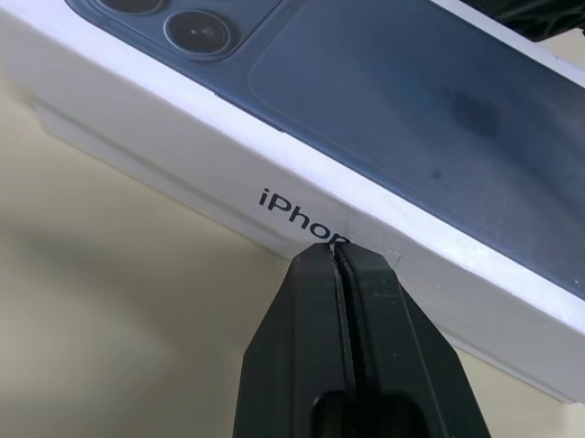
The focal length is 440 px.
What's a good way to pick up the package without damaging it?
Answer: Grip opposite sides gently, without crushing it.
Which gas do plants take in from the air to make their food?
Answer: Carbon dioxide.
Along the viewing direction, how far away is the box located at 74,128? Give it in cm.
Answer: About 11.2 cm.
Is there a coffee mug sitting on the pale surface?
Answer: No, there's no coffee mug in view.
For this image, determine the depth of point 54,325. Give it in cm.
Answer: About 9.6 cm.
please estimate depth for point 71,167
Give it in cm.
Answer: About 11.8 cm.
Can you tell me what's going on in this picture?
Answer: A white box with a picture of a dark blue phone on top lies on a pale, cream-coloured surface. The black jaws of a gripper reach in from the bottom and cover part of the lettering on the box's side. Another dark object is just visible in the top right corner.
